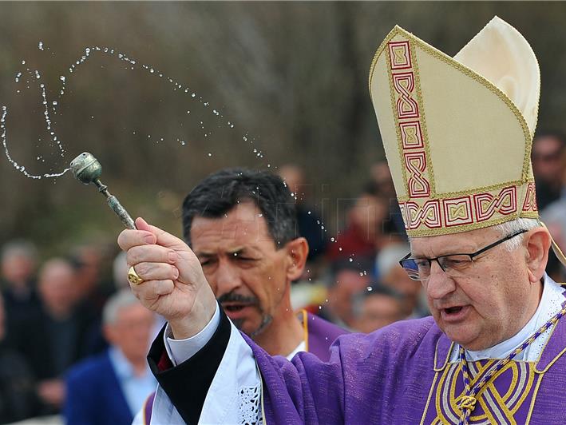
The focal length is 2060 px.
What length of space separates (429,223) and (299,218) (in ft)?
12.2

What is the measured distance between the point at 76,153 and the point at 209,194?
33.0 inches

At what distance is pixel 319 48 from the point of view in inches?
1080

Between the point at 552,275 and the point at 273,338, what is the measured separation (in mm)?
2899

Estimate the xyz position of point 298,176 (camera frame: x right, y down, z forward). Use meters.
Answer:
(0.10, -0.24, 13.86)

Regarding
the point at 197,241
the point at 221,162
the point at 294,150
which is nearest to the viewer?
the point at 197,241

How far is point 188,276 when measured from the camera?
18.9ft

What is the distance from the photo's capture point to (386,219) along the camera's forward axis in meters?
11.2

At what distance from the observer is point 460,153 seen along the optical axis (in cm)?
591

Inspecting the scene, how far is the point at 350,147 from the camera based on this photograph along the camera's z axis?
26184mm

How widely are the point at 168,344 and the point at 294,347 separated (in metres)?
1.48

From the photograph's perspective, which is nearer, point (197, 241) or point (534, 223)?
point (534, 223)

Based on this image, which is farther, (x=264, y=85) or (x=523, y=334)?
(x=264, y=85)

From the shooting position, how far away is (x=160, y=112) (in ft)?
34.4

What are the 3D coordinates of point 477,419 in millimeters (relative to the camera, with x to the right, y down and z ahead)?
(560, 593, 5935)

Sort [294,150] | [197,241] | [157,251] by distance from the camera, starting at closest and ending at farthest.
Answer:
[157,251] → [197,241] → [294,150]

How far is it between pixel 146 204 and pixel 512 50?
10.9 meters

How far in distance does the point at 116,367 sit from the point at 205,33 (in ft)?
53.0

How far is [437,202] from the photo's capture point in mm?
5924

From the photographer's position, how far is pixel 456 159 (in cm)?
593

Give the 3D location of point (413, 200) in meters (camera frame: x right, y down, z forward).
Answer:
(0.38, -0.03, 6.06)

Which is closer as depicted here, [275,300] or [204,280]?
[204,280]

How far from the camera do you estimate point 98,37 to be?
24.5 meters
